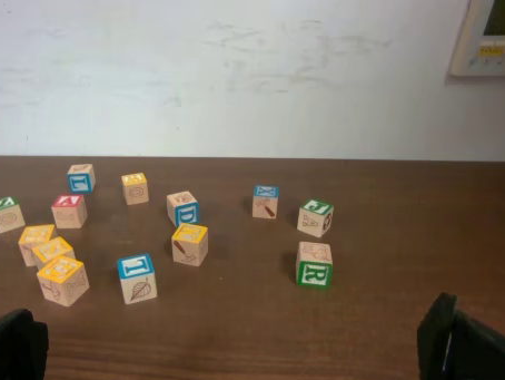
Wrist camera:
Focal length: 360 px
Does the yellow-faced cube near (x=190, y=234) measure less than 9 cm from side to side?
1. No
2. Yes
2
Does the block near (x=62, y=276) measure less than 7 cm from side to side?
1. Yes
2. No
1
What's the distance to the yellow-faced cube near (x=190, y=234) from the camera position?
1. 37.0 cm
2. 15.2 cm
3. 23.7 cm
1
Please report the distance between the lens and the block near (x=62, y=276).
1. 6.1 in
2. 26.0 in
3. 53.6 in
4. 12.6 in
4
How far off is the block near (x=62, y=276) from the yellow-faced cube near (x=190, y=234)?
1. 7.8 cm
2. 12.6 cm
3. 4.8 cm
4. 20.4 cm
2
